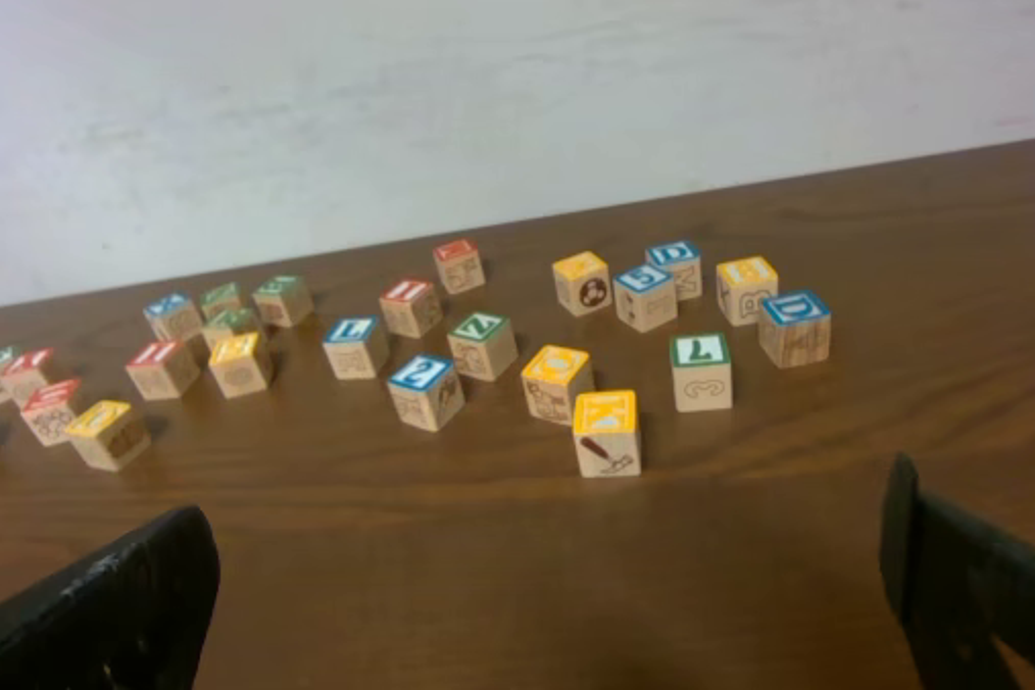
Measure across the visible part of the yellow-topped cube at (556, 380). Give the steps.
Real span ≈ 4.1 cm
Edges: (547, 420), (565, 349)
Span in the image = √((565 − 547)² + (420 − 349)²) = 73 px
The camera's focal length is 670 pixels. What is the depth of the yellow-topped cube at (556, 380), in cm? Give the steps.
Distance from the camera = focal length × real span / span in the image = 670 × 4.1 / 73 = 37.6 cm
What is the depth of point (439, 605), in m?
0.286
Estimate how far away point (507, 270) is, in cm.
54.4
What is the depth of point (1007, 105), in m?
0.561
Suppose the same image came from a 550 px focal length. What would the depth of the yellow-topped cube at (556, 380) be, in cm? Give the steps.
Distance from the camera = focal length × real span / span in the image = 550 × 4.1 / 73 = 30.9 cm
